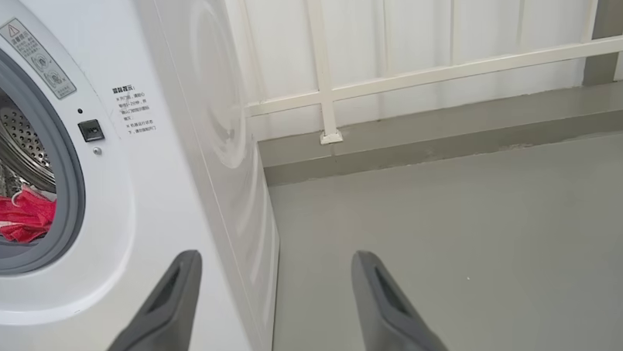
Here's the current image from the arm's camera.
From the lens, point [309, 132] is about 143.7 centimeters away.
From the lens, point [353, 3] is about 126.3 centimeters away.
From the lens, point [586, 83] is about 142.2 centimeters away.
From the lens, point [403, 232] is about 93.5 centimeters away.
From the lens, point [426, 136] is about 126.6 centimeters away.
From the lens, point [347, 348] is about 63.2 centimeters away.
